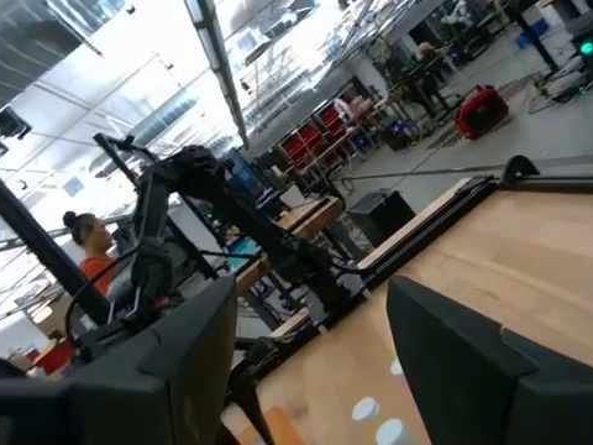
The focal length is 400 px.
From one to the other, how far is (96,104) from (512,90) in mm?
4526

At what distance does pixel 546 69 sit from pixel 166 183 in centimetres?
473.1

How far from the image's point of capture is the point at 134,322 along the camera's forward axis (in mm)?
449

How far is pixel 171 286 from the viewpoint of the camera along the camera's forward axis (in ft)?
1.628

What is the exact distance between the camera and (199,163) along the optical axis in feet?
2.141

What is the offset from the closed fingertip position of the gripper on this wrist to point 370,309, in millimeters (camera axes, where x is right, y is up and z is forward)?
(124, -138, 611)

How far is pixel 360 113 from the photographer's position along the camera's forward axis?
5325 mm

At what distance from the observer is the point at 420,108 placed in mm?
5267

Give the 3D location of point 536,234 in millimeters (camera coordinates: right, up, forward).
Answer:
(328, -16, 556)

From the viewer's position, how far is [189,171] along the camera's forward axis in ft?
2.103

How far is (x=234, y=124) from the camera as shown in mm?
5244

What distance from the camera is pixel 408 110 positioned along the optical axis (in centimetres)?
527.5

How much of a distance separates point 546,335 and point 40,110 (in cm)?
438.5

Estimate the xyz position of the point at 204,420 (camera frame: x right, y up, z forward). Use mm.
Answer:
(-17, -37, 74)

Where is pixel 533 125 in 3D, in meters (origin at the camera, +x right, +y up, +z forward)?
(2.126, 0.873, 3.647)

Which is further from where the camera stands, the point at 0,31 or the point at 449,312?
the point at 0,31

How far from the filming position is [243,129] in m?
5.257

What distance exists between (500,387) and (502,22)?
20.284 feet

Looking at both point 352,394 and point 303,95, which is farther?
point 303,95

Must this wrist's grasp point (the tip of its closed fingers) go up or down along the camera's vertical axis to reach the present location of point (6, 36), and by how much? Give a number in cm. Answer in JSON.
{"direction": "up", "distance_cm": 112.6}

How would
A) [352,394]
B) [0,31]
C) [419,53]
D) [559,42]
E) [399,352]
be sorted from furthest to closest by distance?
[419,53], [559,42], [0,31], [352,394], [399,352]

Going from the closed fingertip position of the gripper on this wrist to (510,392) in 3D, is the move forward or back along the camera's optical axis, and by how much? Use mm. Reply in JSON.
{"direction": "back", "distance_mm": 49}

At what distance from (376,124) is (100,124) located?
3.423 m

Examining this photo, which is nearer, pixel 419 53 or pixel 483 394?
pixel 483 394

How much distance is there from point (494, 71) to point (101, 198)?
198.58 inches

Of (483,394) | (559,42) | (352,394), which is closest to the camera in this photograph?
(483,394)

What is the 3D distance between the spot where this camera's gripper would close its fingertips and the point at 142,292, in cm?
41.2
